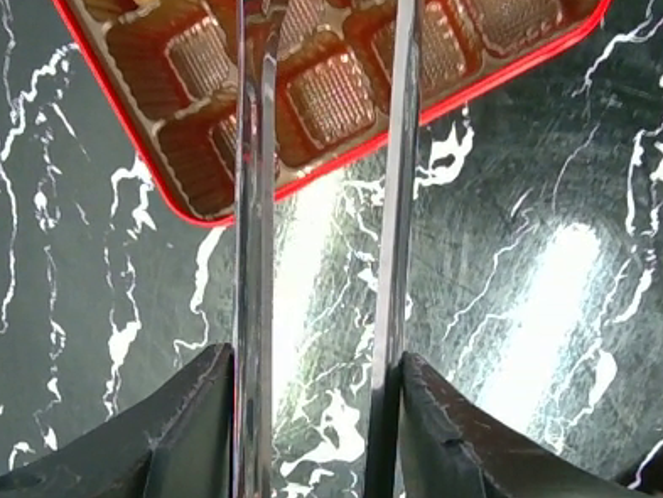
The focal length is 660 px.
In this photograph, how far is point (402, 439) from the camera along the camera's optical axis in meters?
0.14

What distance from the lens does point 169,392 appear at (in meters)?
0.11

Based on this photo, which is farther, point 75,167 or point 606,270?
point 75,167

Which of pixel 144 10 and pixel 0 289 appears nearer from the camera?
pixel 144 10

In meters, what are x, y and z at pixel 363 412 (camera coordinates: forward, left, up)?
(0.330, -0.016, -0.083)

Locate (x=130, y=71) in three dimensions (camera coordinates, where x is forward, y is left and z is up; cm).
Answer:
(26.9, 8.2, 7.2)

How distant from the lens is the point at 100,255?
0.34 meters

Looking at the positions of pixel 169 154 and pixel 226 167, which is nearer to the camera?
pixel 169 154

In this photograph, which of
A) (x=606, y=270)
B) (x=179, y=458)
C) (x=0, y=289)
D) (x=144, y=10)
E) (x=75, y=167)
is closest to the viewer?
(x=179, y=458)

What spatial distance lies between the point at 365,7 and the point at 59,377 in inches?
9.99

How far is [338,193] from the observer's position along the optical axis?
0.31 m

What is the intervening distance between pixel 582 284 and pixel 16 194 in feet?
0.93

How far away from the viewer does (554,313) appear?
0.30 meters

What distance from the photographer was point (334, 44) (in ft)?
0.91

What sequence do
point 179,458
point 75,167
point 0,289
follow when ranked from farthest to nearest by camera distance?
point 0,289 → point 75,167 → point 179,458

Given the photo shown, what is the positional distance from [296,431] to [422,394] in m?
0.24

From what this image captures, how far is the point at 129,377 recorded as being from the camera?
13.83 inches

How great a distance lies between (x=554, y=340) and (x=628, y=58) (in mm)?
126

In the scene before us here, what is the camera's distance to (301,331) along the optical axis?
327 mm

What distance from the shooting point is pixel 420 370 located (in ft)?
0.41

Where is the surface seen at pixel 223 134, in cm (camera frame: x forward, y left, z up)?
(30.7, 5.0, 5.3)

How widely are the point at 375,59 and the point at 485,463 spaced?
23.3 cm

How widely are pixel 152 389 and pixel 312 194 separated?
5.46 inches
